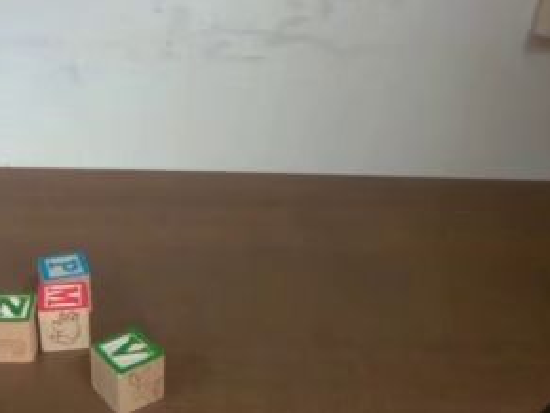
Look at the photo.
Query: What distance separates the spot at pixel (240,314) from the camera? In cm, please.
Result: About 41.5 cm.
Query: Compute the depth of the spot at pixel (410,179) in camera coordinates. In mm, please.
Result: I'd estimate 659 mm.
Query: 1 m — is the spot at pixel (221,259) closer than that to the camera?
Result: Yes
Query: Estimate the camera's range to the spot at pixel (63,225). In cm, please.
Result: Roughly 50.1 cm.
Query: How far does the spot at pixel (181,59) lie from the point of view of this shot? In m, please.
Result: About 0.577 m from the camera.
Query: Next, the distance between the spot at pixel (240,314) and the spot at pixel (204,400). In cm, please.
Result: Estimated: 8.7 cm.
